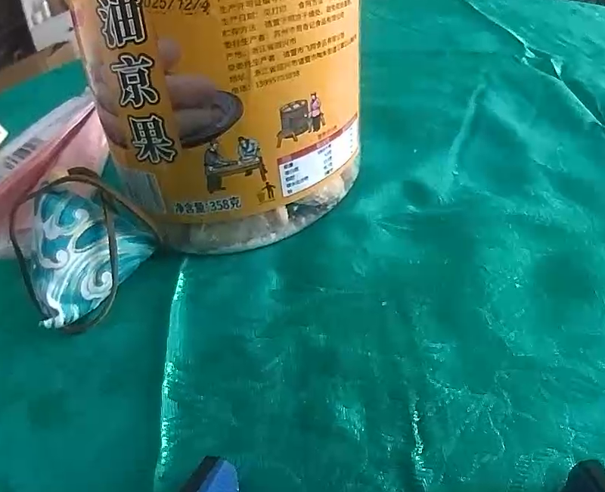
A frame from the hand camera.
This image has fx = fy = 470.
Which one is more in the foreground, the jar at (221, 58) or the surface at (383, 202)? the jar at (221, 58)
between the surface at (251, 383) and the surface at (342, 202) which is further from camera the surface at (342, 202)
Note to self: check how much farther the surface at (510, 184) is from the camera than the surface at (228, 166). In millimeters, please. about 34 mm
